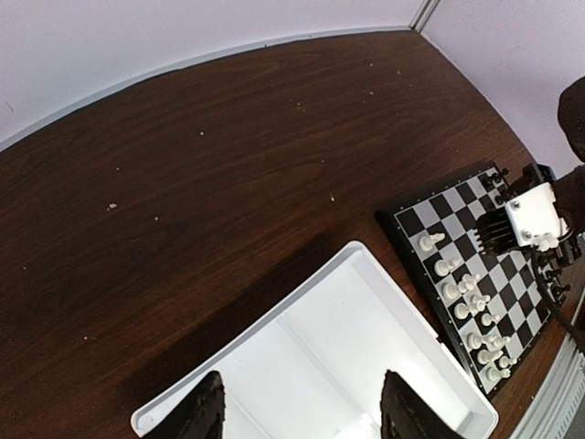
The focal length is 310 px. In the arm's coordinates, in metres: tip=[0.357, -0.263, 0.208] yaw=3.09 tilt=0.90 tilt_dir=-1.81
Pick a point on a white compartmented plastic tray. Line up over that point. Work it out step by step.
White compartmented plastic tray: at (303, 372)
Going straight down, the gripper lands at: (256, 373)
Error right in the image ≈ 0.046 m
Error up in the image ≈ 0.001 m
Image right, in the arm's axes = (cos(yaw), sin(yaw)) = (cos(3.09), sin(3.09)) = (-0.999, 0.052)
Image up, in the arm's axes = (-sin(yaw), cos(yaw)) = (-0.052, -0.999)
Move = error right · image right + error up · image up = 0.046 · (-0.999, 0.052) + 0.001 · (-0.052, -0.999) = (-0.046, 0.001) m
Target = tip + move = (0.357, -0.263) + (-0.046, 0.001) = (0.311, -0.262) m
Distance to move = √((-0.046)² + 0.001²) = 0.046 m
Lined up to begin with (within 0.02 m)? 0.046 ≥ 0.02, so no
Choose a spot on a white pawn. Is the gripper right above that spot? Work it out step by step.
White pawn: at (505, 361)
Going straight down, the gripper lands at: (256, 373)
Error right in the image ≈ 0.303 m
Error up in the image ≈ -0.008 m (measured parallel to the ground, though from here the point appears above the landing spot)
Image right, in the arm's axes = (cos(yaw), sin(yaw)) = (cos(3.09), sin(3.09)) = (-0.999, 0.052)
Image up, in the arm's axes = (-sin(yaw), cos(yaw)) = (-0.052, -0.999)
Move = error right · image right + error up · image up = 0.303 · (-0.999, 0.052) + (-0.008) · (-0.052, -0.999) = (-0.302, 0.024) m
Target = tip + move = (0.357, -0.263) + (-0.302, 0.024) = (0.055, -0.239) m
Distance to move = √((-0.302)² + 0.024²) = 0.303 m
Lined up (within 0.02 m)? 0.303 ≥ 0.02, so no
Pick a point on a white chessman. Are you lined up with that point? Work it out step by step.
White chessman: at (427, 242)
Going straight down, the gripper lands at: (256, 373)
Error right in the image ≈ 0.187 m
Error up in the image ≈ 0.142 m
Image right, in the arm's axes = (cos(yaw), sin(yaw)) = (cos(3.09), sin(3.09)) = (-0.999, 0.052)
Image up, in the arm's axes = (-sin(yaw), cos(yaw)) = (-0.052, -0.999)
Move = error right · image right + error up · image up = 0.187 · (-0.999, 0.052) + 0.142 · (-0.052, -0.999) = (-0.194, -0.132) m
Target = tip + move = (0.357, -0.263) + (-0.194, -0.132) = (0.163, -0.395) m
Distance to move = √((-0.194)² + (-0.132)²) = 0.235 m
Lined up (within 0.02 m)? 0.235 ≥ 0.02, so no
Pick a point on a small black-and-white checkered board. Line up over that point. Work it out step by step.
Small black-and-white checkered board: at (450, 210)
Going straight down, the gripper lands at: (256, 373)
Error right in the image ≈ 0.242 m
Error up in the image ≈ 0.197 m
Image right, in the arm's axes = (cos(yaw), sin(yaw)) = (cos(3.09), sin(3.09)) = (-0.999, 0.052)
Image up, in the arm's axes = (-sin(yaw), cos(yaw)) = (-0.052, -0.999)
Move = error right · image right + error up · image up = 0.242 · (-0.999, 0.052) + 0.197 · (-0.052, -0.999) = (-0.252, -0.184) m
Target = tip + move = (0.357, -0.263) + (-0.252, -0.184) = (0.105, -0.447) m
Distance to move = √((-0.252)² + (-0.184)²) = 0.312 m
Lined up to begin with (within 0.02 m)? 0.312 ≥ 0.02, so no
